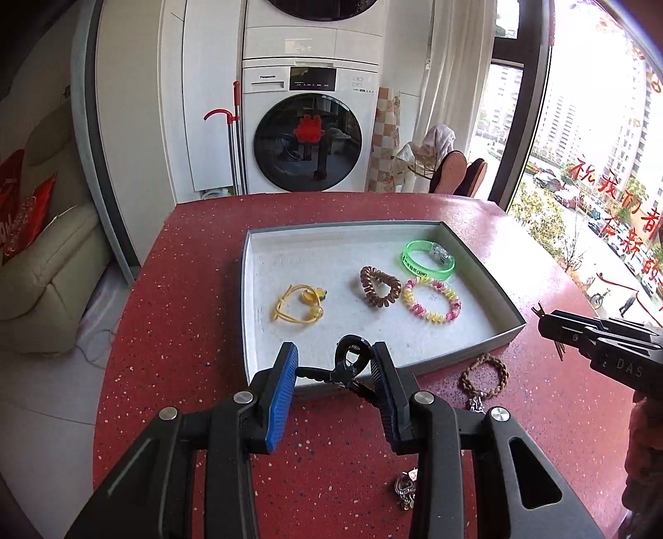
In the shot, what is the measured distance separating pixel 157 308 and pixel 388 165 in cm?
131.3

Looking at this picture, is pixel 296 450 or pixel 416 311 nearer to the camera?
pixel 296 450

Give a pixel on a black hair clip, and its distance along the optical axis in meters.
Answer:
[348, 365], 0.122 meters

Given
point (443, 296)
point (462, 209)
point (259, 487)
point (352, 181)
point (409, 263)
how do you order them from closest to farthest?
1. point (259, 487)
2. point (443, 296)
3. point (409, 263)
4. point (462, 209)
5. point (352, 181)

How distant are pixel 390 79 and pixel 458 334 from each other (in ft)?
4.450

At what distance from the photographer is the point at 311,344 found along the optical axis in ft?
0.782

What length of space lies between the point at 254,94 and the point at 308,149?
369 mm

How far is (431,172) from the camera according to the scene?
3.058ft

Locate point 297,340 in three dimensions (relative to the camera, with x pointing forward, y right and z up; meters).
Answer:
(0.240, -0.035, -0.055)

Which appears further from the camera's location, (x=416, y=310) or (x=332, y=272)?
(x=332, y=272)

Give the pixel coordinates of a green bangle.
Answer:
(428, 259)

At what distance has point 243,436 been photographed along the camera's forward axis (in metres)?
0.061

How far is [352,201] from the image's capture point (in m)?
0.468

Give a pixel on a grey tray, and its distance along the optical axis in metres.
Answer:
(504,301), 0.264 metres

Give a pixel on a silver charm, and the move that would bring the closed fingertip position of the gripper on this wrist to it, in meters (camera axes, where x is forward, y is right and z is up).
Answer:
[477, 402], offset (0.064, 0.134, -0.077)

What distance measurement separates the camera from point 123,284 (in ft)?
3.124

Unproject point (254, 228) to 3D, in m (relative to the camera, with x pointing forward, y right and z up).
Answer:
(0.380, -0.125, 0.086)

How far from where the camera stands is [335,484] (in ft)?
0.490

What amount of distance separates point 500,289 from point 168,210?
1.020 m

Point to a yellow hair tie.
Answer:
(296, 309)

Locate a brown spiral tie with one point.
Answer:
(379, 286)

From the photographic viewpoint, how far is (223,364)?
0.216m

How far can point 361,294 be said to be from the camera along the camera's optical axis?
0.947 ft
